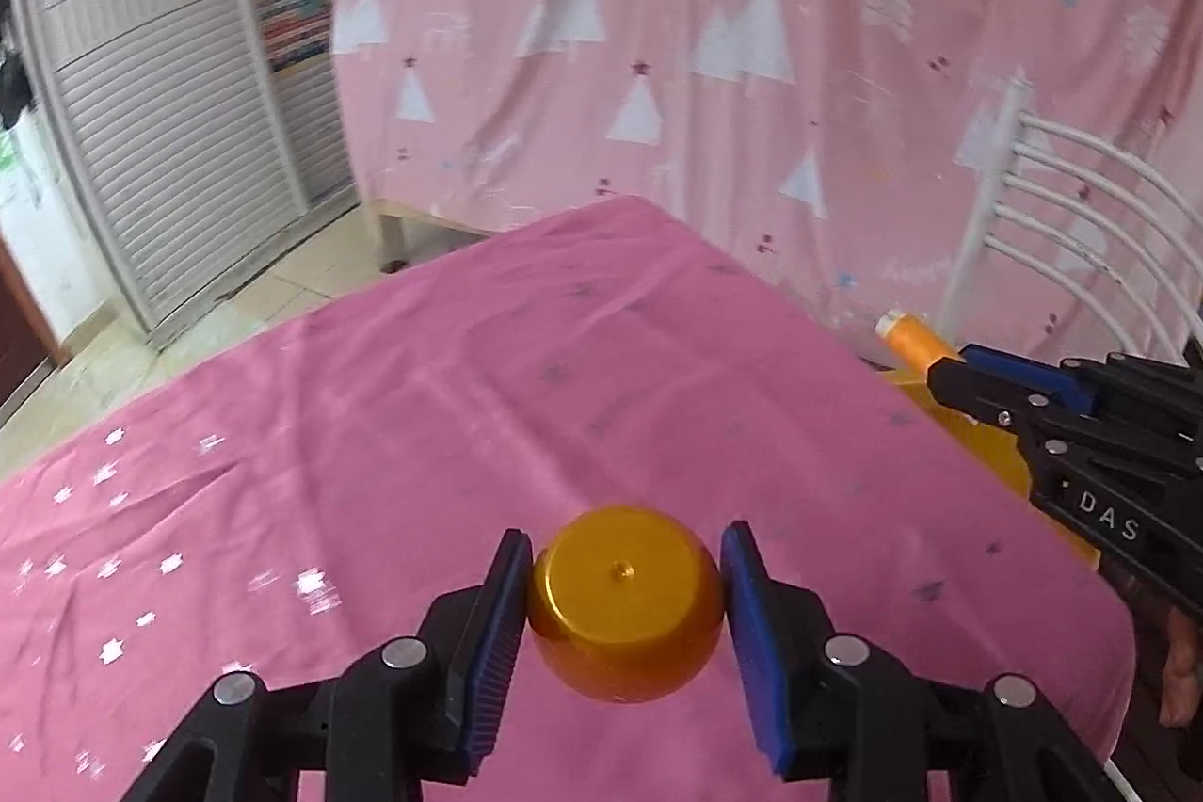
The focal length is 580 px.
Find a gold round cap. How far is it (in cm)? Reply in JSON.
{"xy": [626, 603], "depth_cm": 9.9}
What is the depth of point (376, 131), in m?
1.320
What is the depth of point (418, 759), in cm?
6.4
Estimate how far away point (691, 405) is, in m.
0.247
